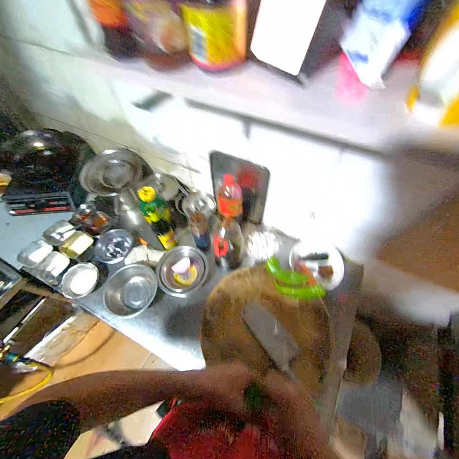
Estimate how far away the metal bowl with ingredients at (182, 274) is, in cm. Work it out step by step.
Endpoints: (156, 271), (209, 271)
True size ≈ 19.7 cm
Size in the image = 209 - 156 = 53 px
Focal length ≈ 220 px
Distance = focal length * true size / size in the image = 220 * 19.7 / 53 = 81.8 cm
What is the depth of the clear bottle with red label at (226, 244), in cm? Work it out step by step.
Endpoints: (227, 219), (227, 269)
True size ≈ 16.9 cm
Size in the image = 269 - 219 = 50 px
Distance = focal length * true size / size in the image = 220 * 16.9 / 50 = 74.4 cm
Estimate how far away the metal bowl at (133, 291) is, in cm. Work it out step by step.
Endpoints: (102, 291), (157, 291)
True size ≈ 19.2 cm
Size in the image = 157 - 102 = 55 px
Distance = focal length * true size / size in the image = 220 * 19.2 / 55 = 76.8 cm
